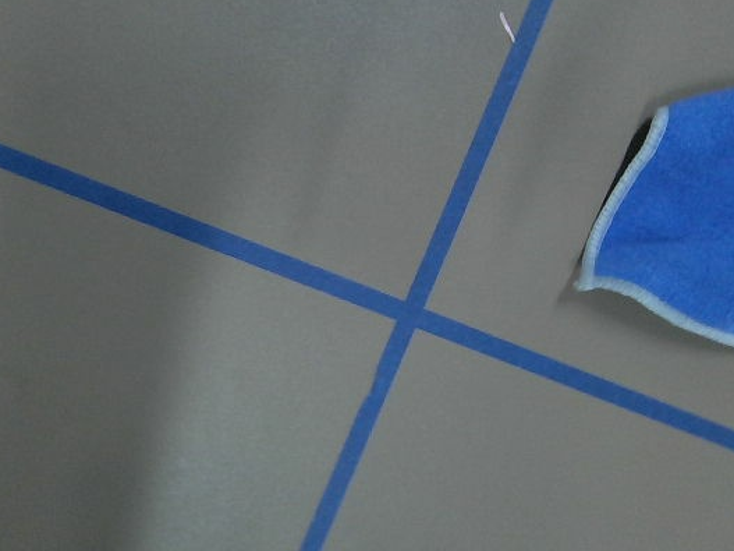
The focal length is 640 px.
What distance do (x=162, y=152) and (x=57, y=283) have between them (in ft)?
0.25

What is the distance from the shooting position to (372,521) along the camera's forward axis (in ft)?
1.05

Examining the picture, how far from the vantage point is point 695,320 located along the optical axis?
306 millimetres

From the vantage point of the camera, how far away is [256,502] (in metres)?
0.31

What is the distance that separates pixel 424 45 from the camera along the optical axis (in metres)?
0.29

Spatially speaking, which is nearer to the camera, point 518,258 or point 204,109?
point 204,109

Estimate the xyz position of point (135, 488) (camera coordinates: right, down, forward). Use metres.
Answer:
(-0.109, 0.100, 0.303)

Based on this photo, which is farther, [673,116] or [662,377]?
[662,377]

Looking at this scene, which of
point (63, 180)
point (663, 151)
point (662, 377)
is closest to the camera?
point (63, 180)

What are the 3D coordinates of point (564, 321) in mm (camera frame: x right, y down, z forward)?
(97, 22, 320)

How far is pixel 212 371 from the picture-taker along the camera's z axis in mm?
300

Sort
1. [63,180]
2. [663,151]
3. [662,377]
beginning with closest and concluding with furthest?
[63,180], [663,151], [662,377]

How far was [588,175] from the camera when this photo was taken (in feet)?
1.02

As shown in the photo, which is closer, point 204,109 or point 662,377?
point 204,109

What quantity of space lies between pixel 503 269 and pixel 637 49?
122 millimetres

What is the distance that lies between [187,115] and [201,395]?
0.423 feet

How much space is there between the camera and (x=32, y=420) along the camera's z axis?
0.960 feet

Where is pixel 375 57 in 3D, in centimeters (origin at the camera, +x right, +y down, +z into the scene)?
(0.4, -9.9, 29.1)

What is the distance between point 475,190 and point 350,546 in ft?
0.60

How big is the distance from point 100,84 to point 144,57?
0.073 feet

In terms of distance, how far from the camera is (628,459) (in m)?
0.33

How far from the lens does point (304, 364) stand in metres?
0.31

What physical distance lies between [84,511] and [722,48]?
1.232 feet
